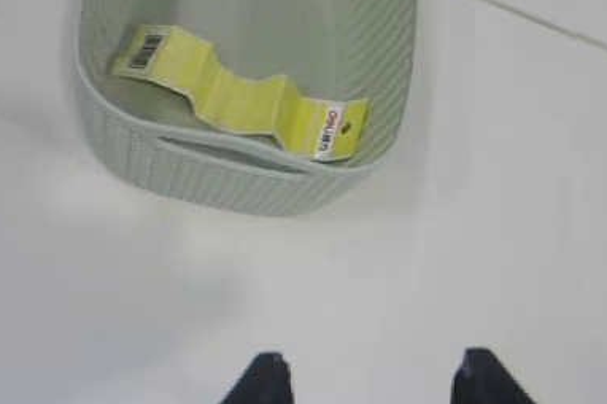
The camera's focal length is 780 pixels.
**What forward distance along the approach axis separates the fingertips from the yellow waste paper near (239, 97)?**
Along where the gripper points, the separation between its tips and the yellow waste paper near (239, 97) is 32.6 cm.

**Where is the yellow waste paper near (239, 97) left-right relative to the gripper fingers, and how far?**
With respect to the gripper tips, the lateral displacement of the yellow waste paper near (239, 97) is 6.7 cm to the left.

